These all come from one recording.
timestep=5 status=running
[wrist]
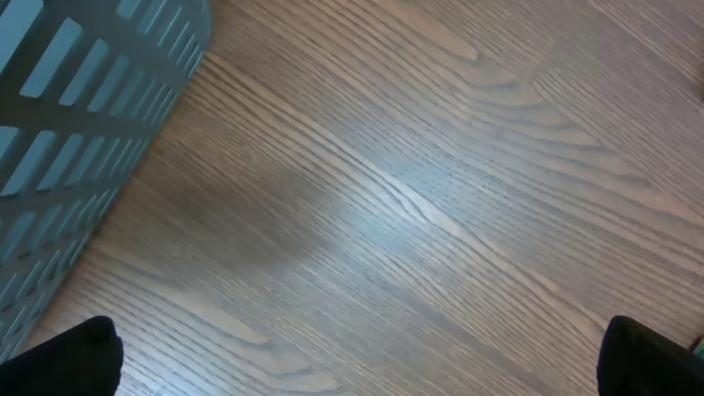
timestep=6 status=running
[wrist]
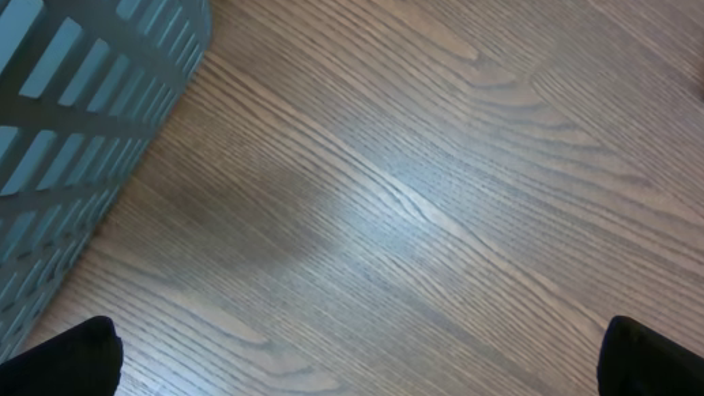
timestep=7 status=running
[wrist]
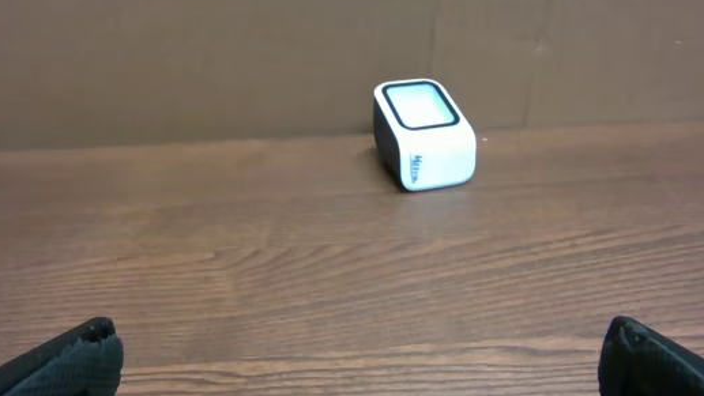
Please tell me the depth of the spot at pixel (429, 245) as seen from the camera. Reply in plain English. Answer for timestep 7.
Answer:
The camera's distance to the spot at pixel (429, 245) comes out to 402mm.
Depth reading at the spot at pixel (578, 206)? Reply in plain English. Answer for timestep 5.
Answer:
The z-distance from the camera to the spot at pixel (578, 206) is 373mm.
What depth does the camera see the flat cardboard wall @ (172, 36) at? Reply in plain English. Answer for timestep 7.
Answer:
In camera coordinates, the flat cardboard wall @ (172, 36) has a depth of 552mm.
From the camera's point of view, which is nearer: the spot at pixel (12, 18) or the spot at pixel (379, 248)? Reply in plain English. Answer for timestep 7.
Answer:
Comparing the spot at pixel (12, 18) with the spot at pixel (379, 248), the nearer to the camera is the spot at pixel (379, 248).
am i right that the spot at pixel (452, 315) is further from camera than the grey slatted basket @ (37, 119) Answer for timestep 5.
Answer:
Yes.
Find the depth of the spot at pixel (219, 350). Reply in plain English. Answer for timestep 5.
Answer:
The depth of the spot at pixel (219, 350) is 344mm.
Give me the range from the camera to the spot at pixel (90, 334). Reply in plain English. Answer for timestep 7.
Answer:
Looking through the camera, the spot at pixel (90, 334) is about 85mm away.
